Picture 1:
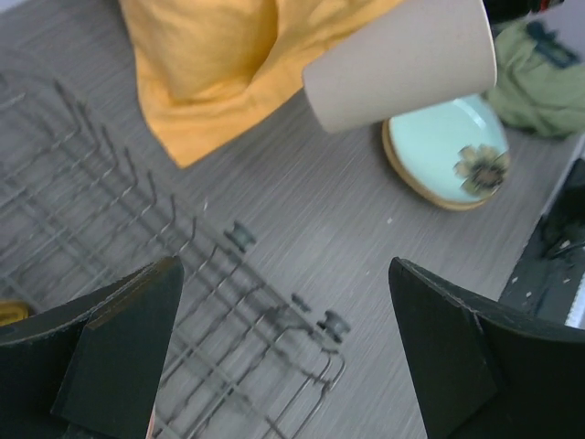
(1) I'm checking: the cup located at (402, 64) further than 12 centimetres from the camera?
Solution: Yep
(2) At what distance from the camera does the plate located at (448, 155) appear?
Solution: 51.8 centimetres
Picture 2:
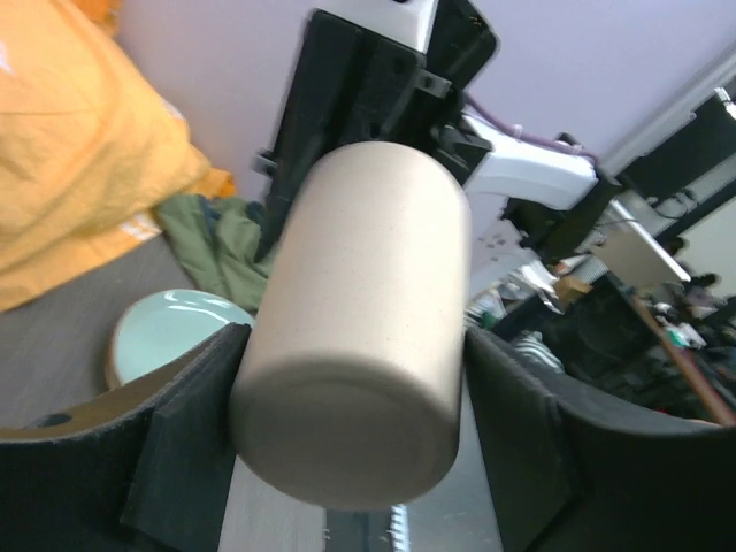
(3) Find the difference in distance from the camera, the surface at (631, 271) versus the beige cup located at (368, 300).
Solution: 104.8 centimetres
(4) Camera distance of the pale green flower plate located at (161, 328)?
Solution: 52.4 centimetres
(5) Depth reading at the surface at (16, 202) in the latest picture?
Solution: 40.7 centimetres
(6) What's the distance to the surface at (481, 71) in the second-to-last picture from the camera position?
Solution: 23.6 centimetres
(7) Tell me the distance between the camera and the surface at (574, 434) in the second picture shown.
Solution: 7.3 centimetres
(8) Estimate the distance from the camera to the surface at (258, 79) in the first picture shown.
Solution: 45.3 centimetres
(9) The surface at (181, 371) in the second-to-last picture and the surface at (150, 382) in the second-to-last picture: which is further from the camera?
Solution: The surface at (181, 371) in the second-to-last picture
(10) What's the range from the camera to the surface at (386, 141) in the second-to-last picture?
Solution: 48.3 centimetres
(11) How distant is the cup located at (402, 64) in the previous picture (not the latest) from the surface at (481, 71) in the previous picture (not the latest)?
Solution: 5.1 centimetres
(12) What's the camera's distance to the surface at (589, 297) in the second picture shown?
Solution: 283.6 centimetres
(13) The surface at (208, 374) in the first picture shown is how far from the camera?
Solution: 36.8 centimetres
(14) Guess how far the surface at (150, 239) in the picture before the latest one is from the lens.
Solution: 38.8 centimetres
